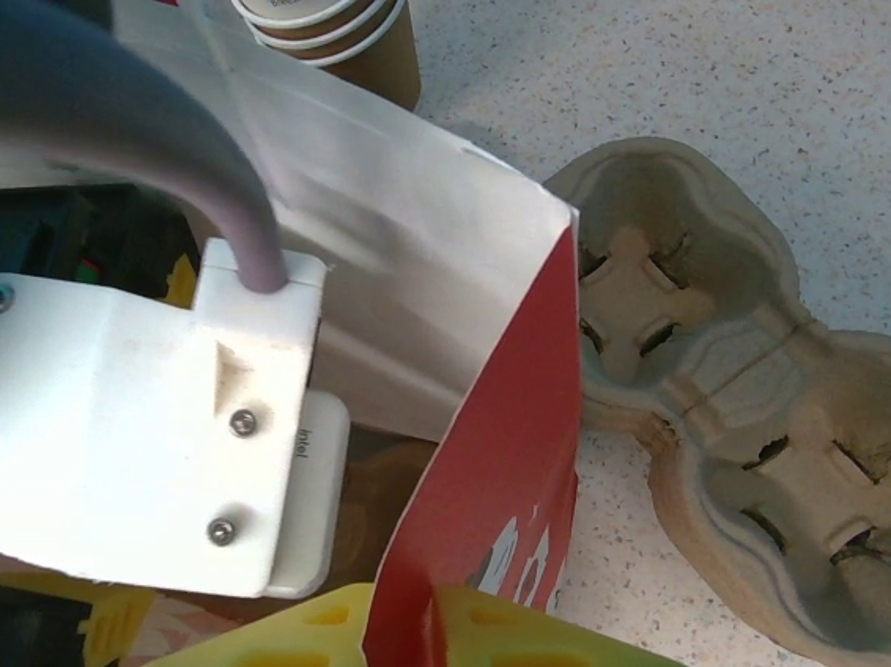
Identify whether the red-and-white paper bag near (506, 472) is left or right of the gripper in the image.
=> right
How far is the red-and-white paper bag near (506, 472) beyond where the jaws currently end, along the gripper axis? No need to be exact.
=> 2 cm
If I want the jaws centered on the red-and-white paper bag near (506, 472) vertically in the wrist view, how far up or down do I go? No need to be exact.
=> up: 1 cm
